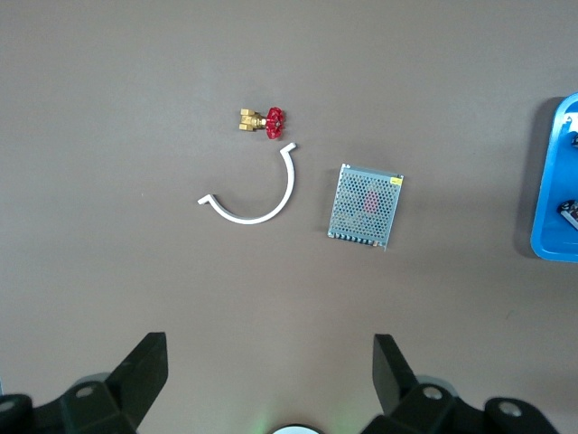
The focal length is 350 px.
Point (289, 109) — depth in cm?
59.8

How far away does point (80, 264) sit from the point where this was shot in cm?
69.2

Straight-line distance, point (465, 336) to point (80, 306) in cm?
75.5

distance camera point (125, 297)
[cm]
69.5

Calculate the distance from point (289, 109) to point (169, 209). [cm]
28.6

